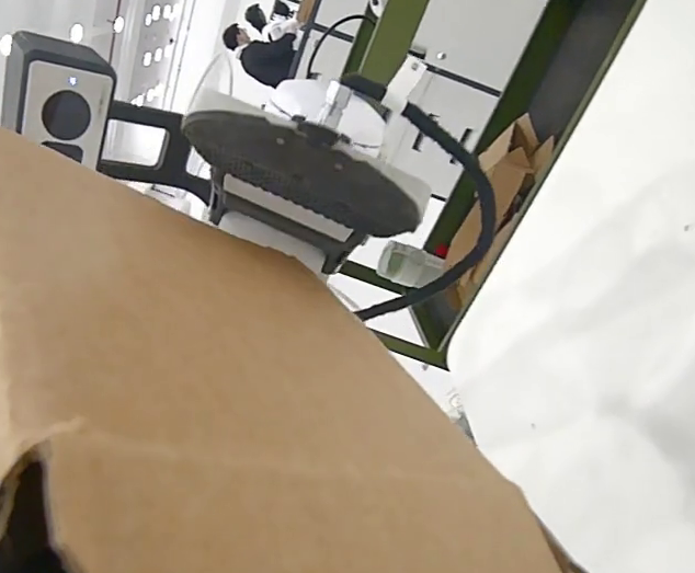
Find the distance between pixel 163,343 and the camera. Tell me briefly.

In camera coordinates, pixel 163,343 has a depth of 69 mm.

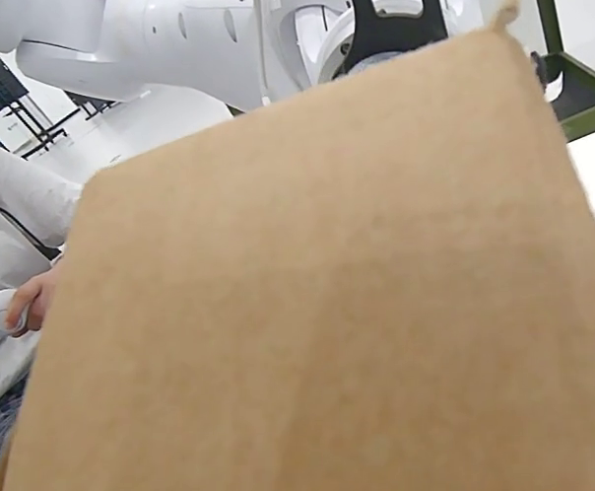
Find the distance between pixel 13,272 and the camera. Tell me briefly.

In camera coordinates, pixel 13,272 has a depth of 721 mm.

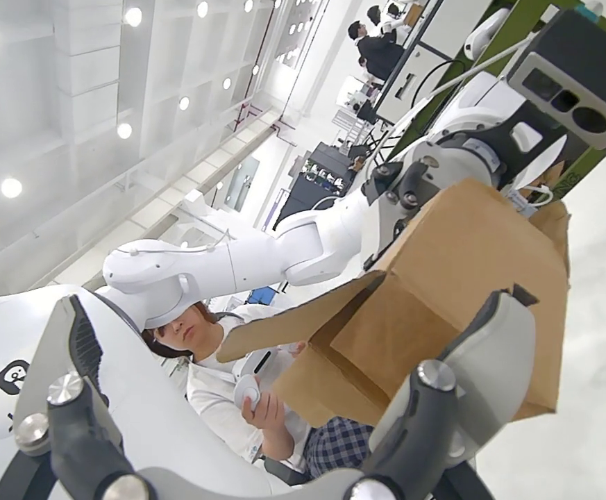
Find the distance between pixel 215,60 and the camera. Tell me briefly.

In camera coordinates, pixel 215,60 has a depth of 5666 mm.

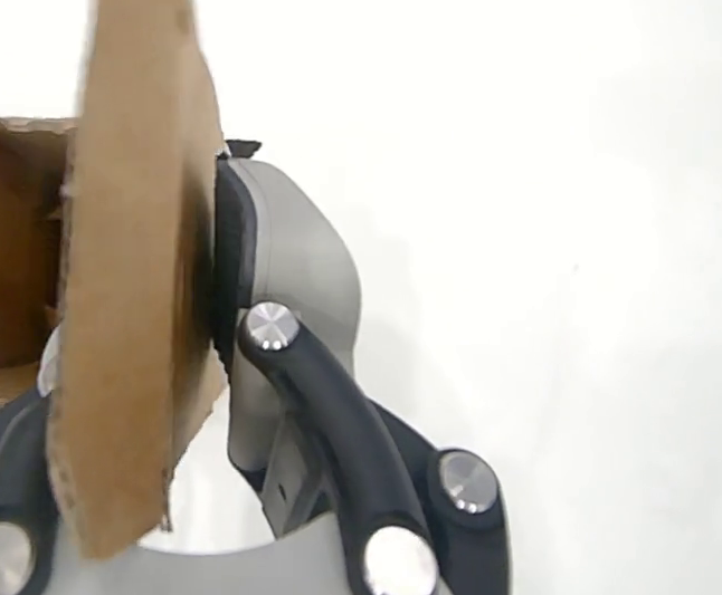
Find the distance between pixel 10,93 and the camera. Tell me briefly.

In camera coordinates, pixel 10,93 has a depth of 217 mm.

